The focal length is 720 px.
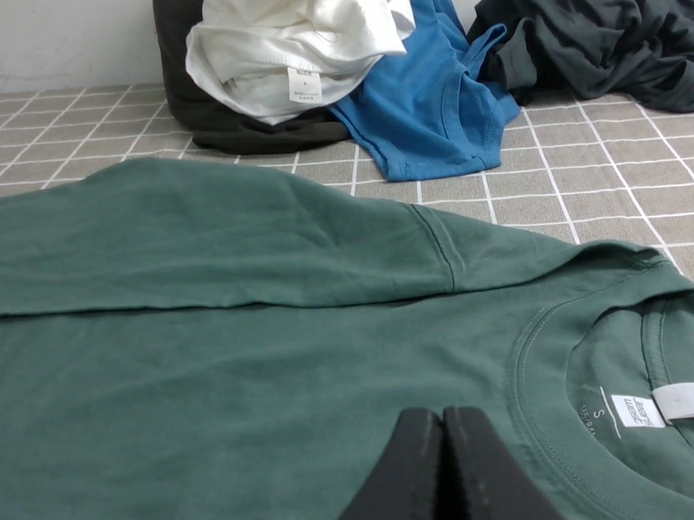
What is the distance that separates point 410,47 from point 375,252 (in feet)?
0.80

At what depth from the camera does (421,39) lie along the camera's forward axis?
607 millimetres

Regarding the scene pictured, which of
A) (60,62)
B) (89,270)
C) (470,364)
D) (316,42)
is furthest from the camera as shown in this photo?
(60,62)

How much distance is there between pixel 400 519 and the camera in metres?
0.08

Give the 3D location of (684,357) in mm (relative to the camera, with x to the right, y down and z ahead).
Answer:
(164, 47, 336)

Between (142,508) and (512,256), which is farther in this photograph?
(512,256)

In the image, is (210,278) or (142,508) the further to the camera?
(210,278)

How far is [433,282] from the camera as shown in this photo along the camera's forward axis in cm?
40.2

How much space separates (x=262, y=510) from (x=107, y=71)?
613 millimetres

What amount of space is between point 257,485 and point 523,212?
25.8 cm

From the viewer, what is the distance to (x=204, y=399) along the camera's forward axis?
35.7cm

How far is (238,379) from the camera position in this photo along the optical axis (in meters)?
0.37

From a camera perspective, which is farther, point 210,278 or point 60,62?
point 60,62

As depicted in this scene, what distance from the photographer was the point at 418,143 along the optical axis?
0.56 meters

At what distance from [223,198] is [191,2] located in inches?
10.36

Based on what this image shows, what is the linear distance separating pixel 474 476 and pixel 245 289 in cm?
34.5

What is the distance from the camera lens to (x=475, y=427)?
0.340ft

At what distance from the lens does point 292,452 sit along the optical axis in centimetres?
32.3

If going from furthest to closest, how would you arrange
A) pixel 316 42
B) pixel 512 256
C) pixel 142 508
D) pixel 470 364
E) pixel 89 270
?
pixel 316 42, pixel 89 270, pixel 512 256, pixel 470 364, pixel 142 508

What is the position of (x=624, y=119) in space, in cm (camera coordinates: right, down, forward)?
(22.8, -11.6, 57.6)

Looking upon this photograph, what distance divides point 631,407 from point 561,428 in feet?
0.12

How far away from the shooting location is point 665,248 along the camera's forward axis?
0.42 m

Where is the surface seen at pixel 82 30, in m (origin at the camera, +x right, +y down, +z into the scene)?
(-0.265, -0.232, 0.766)
